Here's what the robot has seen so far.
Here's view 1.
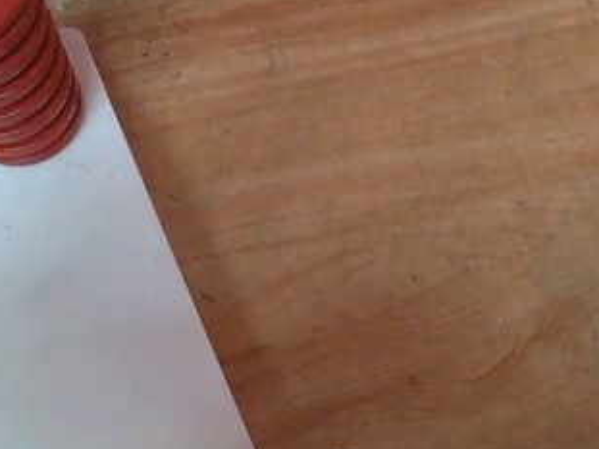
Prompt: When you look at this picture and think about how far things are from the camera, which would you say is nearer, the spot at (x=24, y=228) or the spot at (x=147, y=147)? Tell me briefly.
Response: The closer one is the spot at (x=24, y=228).

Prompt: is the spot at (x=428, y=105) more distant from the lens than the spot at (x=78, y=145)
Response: Yes

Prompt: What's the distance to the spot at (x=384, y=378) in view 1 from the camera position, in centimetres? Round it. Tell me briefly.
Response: The depth is 18 cm.

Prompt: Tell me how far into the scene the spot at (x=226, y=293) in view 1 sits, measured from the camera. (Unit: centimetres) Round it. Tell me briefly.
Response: The spot at (x=226, y=293) in view 1 sits about 18 cm away.

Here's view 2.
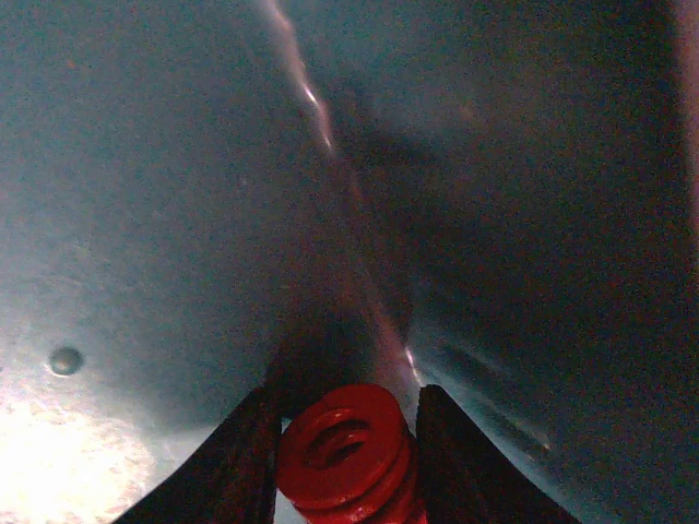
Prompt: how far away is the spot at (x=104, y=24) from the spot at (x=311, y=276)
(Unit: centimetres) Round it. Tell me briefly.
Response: Straight line: 6 cm.

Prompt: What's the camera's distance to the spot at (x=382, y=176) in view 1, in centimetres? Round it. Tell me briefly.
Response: 19 cm, roughly.

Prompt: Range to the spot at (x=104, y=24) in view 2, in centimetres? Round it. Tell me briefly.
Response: Depth: 7 cm.

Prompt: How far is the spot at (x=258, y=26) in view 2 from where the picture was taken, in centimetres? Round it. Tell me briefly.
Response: That's 8 cm.

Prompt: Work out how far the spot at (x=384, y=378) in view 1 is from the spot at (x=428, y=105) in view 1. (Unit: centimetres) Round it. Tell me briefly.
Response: That's roughly 7 cm.

